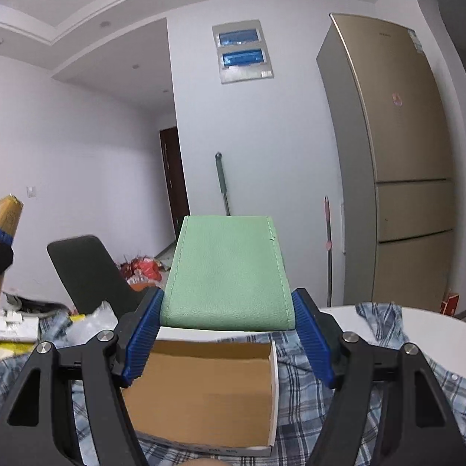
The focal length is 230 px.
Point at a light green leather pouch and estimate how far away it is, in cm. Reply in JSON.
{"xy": [228, 273], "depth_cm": 12.9}
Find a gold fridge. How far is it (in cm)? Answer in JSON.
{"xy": [404, 151], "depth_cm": 68.4}
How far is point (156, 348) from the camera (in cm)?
36.2
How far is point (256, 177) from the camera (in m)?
1.300
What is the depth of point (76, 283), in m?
0.888
